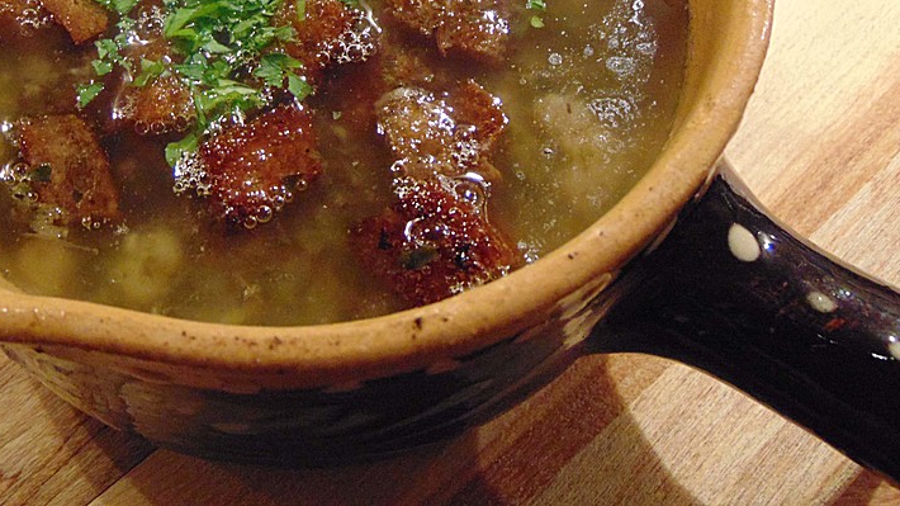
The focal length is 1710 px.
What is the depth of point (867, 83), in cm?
30.8
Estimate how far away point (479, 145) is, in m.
0.271
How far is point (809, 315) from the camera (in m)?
0.240
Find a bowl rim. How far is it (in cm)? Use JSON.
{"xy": [306, 341], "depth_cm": 22.0}
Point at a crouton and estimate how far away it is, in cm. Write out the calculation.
Location: (432, 246)
Edge pixels: (350, 237), (521, 256)
Apparent size = √((521 - 350)² + (256 - 237)²) = 172 px
Actual size ≈ 2.6 cm
Depth = focal length × actual size / apparent size = 1710 × 2.6 / 172 = 25.8 cm
